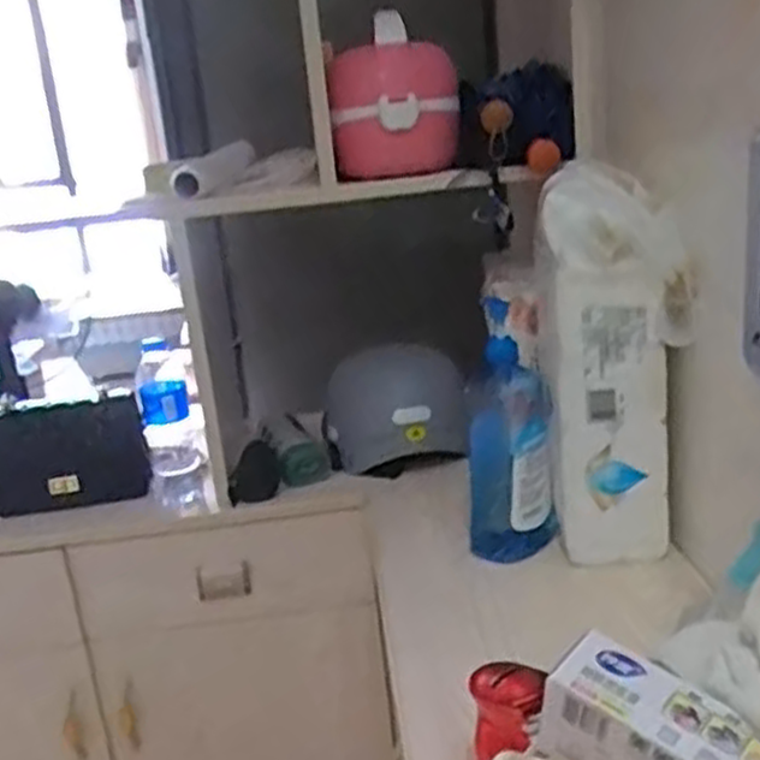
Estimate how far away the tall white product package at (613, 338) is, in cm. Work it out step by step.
Edge pixels: (606, 162), (623, 560)
Real size ≈ 40.6 cm
Size in pixels = √((623 − 606)² + (560 − 162)²) = 398 px
Focal length ≈ 900 px
Depth = focal length × real size ÷ size in pixels = 900 × 40.6 ÷ 398 = 91.8 cm
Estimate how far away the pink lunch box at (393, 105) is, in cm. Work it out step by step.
Edge pixels: (392, 8), (392, 177)
Real size ≈ 20.9 cm
Size in pixels = 177 − 8 = 169 px
Depth = focal length × real size ÷ size in pixels = 900 × 20.9 ÷ 169 = 111.3 cm
